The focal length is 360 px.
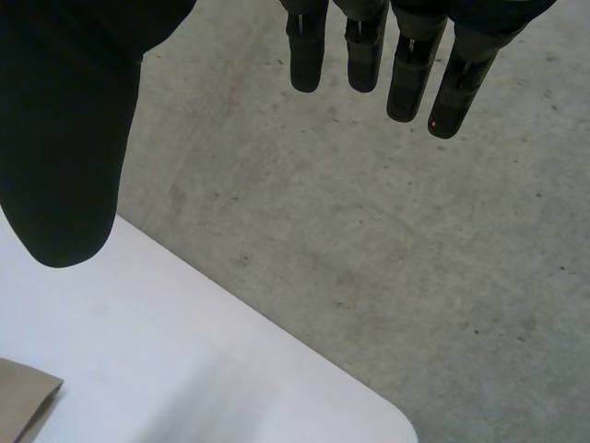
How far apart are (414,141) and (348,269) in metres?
0.258

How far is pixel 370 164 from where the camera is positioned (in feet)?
2.146

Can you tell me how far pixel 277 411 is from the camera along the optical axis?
0.499 metres

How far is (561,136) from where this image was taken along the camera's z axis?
59.0cm

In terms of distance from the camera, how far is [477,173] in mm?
622

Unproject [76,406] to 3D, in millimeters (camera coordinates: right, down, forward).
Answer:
(-209, 183, 349)

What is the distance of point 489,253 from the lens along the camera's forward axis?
2.088 ft

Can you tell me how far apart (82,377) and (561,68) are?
79.6 centimetres

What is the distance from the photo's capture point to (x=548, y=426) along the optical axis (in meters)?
0.659

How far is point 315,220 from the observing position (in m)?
0.684

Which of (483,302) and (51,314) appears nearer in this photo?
(51,314)

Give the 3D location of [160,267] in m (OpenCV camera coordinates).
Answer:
(-0.240, 0.089, 0.666)

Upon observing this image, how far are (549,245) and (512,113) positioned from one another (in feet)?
0.768

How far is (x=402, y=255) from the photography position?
66.4 centimetres

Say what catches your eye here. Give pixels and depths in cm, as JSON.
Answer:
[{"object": "shorts", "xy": [23, 406], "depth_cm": 30.1}]

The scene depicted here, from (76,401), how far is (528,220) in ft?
2.279

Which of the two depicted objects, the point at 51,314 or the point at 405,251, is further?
the point at 405,251
